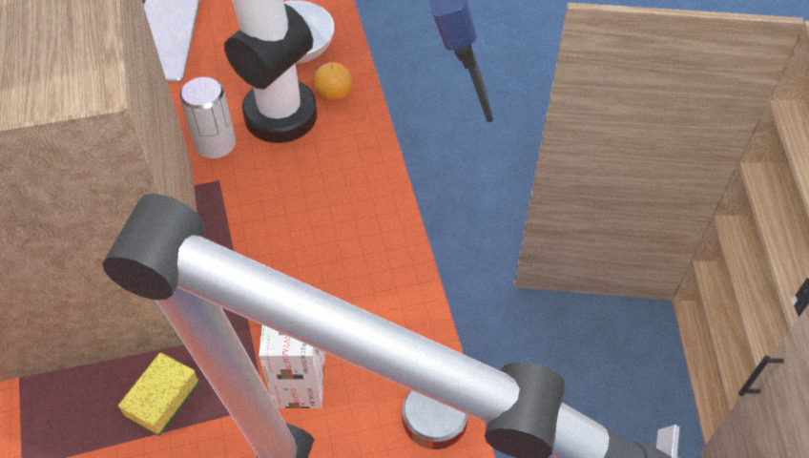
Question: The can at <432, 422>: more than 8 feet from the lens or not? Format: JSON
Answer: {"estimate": false}

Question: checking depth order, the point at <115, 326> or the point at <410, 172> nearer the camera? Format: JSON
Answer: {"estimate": "point at <115, 326>"}

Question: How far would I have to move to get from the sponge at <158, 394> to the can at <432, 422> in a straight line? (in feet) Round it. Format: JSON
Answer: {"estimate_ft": 1}

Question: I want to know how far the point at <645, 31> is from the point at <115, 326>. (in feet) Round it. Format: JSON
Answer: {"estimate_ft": 3}

